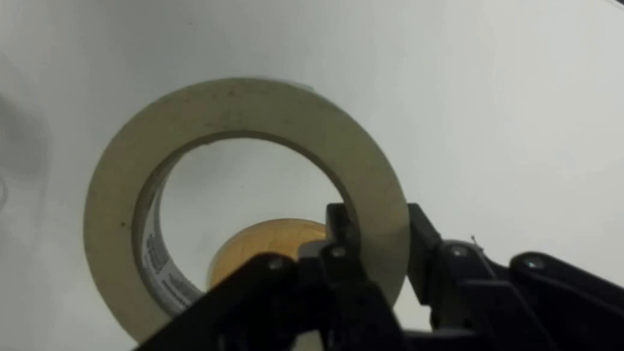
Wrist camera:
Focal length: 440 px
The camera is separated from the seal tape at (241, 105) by 0.140 m.
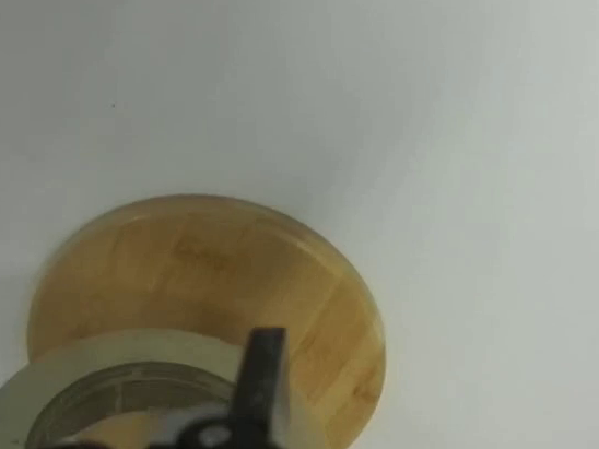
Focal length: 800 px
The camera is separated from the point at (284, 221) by 0.329 m.
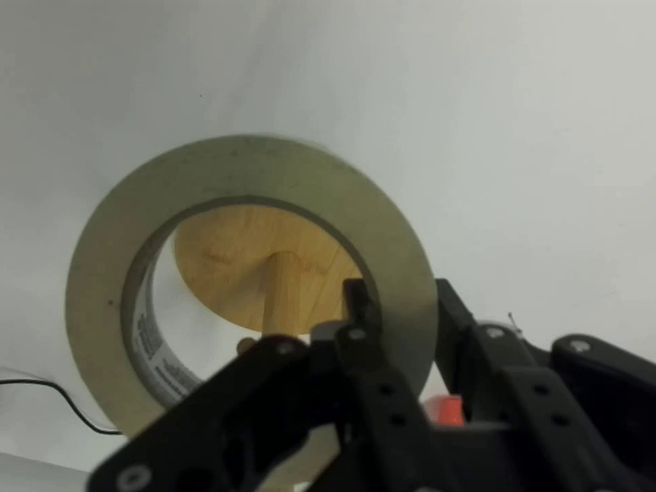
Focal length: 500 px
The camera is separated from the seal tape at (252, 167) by 0.134 m.
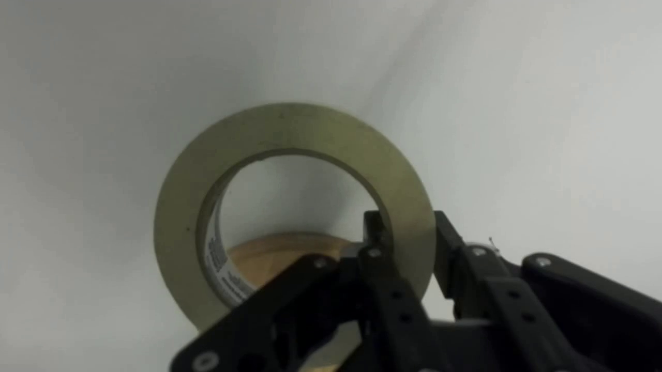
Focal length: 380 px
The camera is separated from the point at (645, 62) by 0.190 m.
